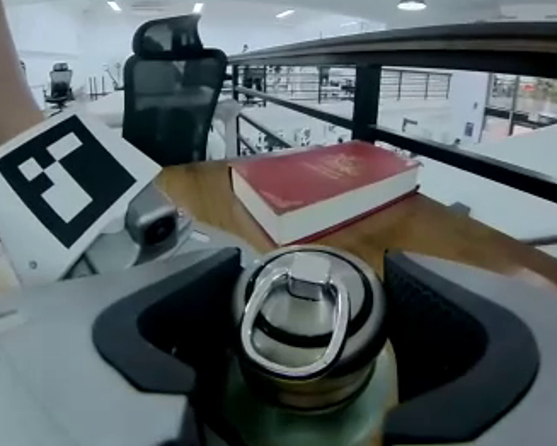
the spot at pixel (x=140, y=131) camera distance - 93.4cm
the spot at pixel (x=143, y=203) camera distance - 12.9cm
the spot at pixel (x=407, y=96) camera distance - 473.5cm
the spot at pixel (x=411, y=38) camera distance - 33.2cm
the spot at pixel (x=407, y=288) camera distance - 9.3cm
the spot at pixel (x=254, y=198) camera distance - 32.1cm
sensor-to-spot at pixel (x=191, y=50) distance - 77.5cm
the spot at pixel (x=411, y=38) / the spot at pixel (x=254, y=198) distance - 39.0cm
